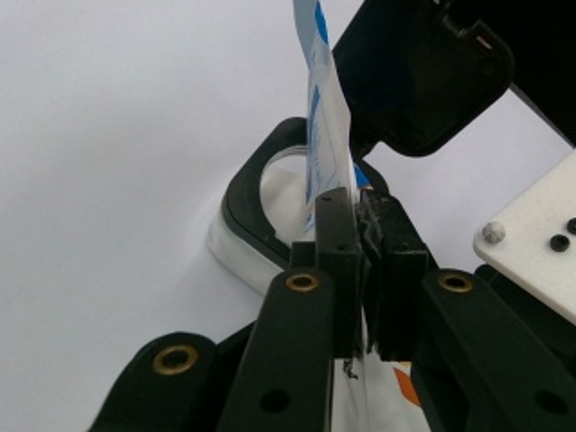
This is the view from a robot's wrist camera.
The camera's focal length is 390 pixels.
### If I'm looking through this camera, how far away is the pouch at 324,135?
13.4 cm

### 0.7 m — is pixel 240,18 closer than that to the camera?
Yes

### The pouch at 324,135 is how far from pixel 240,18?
23.6 cm

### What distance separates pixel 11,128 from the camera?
24.2 cm

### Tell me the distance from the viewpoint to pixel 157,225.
24.9 cm

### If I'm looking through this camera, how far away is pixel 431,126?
19.1 cm

